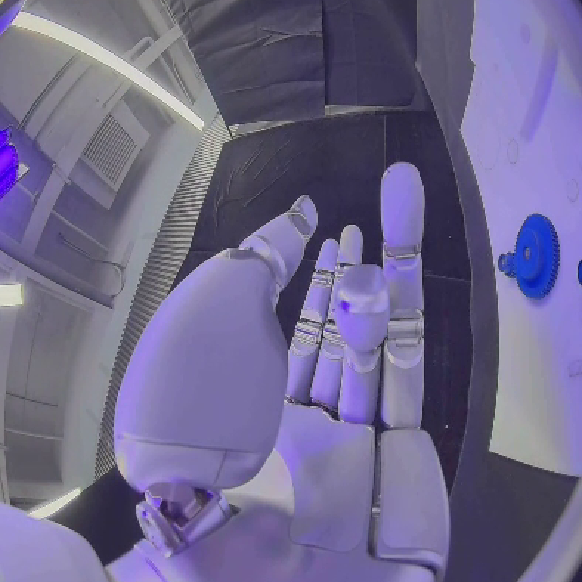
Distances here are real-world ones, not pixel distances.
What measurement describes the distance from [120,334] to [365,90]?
2199mm

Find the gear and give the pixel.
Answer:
(535,256)

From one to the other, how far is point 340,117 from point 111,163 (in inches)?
77.25

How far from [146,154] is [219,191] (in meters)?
1.325

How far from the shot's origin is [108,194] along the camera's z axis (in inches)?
49.96

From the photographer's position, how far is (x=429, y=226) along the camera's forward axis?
0.772 metres

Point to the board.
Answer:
(539, 404)

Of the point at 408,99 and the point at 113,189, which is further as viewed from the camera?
the point at 113,189

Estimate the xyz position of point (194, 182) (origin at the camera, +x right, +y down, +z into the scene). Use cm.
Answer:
(-73.9, -68.1, 134.3)

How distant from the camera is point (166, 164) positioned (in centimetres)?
159.1

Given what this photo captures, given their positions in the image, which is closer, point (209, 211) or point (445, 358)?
point (445, 358)

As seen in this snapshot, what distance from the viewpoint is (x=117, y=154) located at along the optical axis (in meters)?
1.242

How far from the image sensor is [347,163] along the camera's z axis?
0.974 m

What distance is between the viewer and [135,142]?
4.584 ft

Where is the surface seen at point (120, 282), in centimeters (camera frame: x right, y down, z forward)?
(-130.1, -4.8, 117.7)

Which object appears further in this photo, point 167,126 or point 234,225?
point 167,126

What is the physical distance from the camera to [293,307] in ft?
2.613

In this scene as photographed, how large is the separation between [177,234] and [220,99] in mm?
849

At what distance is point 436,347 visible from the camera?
0.635 metres
